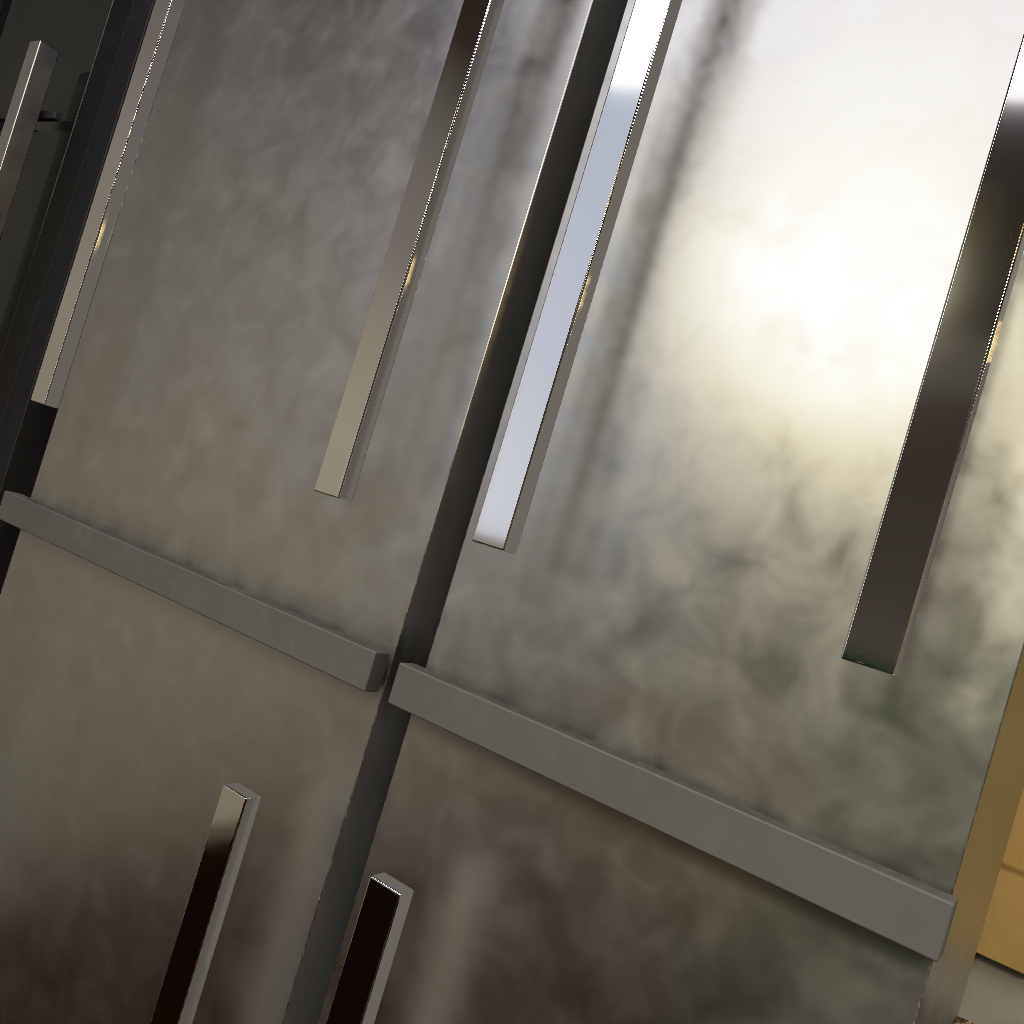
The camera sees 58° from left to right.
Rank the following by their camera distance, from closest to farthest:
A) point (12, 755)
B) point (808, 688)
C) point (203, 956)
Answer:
1. point (808, 688)
2. point (203, 956)
3. point (12, 755)

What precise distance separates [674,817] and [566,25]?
2.526 feet

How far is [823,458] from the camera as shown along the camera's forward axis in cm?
72.7

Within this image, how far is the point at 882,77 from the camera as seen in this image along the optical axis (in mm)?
757

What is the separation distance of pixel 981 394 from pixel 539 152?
0.491m

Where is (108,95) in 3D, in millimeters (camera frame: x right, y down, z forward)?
(-603, -622, 1377)

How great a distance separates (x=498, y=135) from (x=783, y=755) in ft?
2.203

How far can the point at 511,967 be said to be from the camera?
0.791 m

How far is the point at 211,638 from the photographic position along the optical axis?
1.056m

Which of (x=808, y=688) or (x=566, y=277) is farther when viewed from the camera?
(x=566, y=277)

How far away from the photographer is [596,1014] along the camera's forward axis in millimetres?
745

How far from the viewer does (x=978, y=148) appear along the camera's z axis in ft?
2.319

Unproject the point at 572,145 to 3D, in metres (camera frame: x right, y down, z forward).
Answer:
(0.063, -0.381, 0.958)

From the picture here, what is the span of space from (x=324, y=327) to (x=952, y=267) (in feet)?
2.130

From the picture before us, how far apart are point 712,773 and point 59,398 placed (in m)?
0.951

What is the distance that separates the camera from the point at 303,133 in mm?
1127

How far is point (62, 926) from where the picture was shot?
1.104 m

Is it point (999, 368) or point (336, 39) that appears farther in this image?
point (336, 39)

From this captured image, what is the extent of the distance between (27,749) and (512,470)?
82.9 centimetres

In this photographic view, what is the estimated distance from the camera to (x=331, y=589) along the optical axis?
0.973 meters

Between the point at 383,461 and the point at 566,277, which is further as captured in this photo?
the point at 383,461

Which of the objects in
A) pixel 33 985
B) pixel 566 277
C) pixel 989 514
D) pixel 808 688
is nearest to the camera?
pixel 989 514

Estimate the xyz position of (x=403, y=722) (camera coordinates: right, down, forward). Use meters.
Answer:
(-0.112, 0.218, 0.954)
